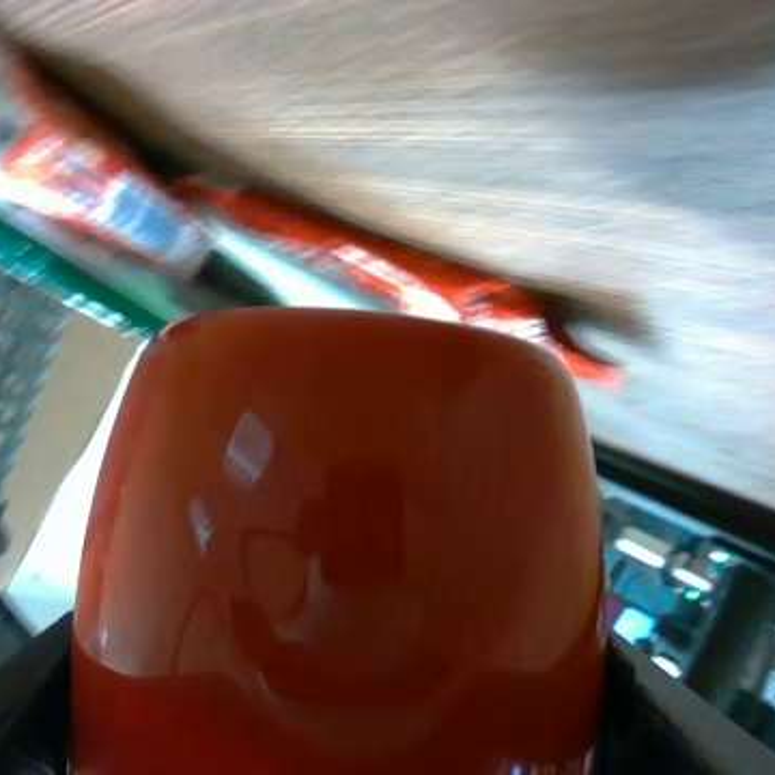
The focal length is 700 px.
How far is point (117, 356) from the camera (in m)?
0.985
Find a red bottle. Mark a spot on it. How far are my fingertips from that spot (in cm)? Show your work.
Where the fingertips would meet: pixel (330, 641), depth: about 9.5 cm
Red bottle: pixel (341, 601), depth: about 6.8 cm
Ahead = object depth - fingertip depth = 6.8 - 9.5 = -2.7 cm
Right of the fingertips: about 0.1 cm
Down from the fingertips: about -1.4 cm
Total distance = sqrt(ahead^2 + right^2 + down^2) = sqrt((-2.7)^2 + 0.1^2 + (-1.4)^2) = 3.0 cm
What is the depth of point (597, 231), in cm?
12.0
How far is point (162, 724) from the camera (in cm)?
6.8
